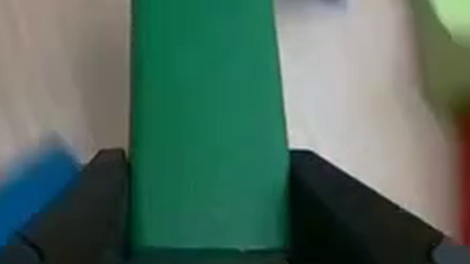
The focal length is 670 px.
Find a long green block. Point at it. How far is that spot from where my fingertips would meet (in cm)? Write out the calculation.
Where the fingertips would meet: pixel (206, 171), depth ≈ 10.9 cm
Long green block: pixel (209, 145), depth ≈ 9.9 cm
Forward = object depth − fingertip depth = 9.9 − 10.9 = -1.0 cm
Right of the fingertips ≈ -0.1 cm
Down from the fingertips ≈ -0.6 cm
Distance = √(forward² + right² + down²) = √((-1.0)² + (-0.1)² + (-0.6)²) = 1.2 cm
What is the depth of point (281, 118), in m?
0.101
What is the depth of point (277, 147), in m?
0.099
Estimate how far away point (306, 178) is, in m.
0.091
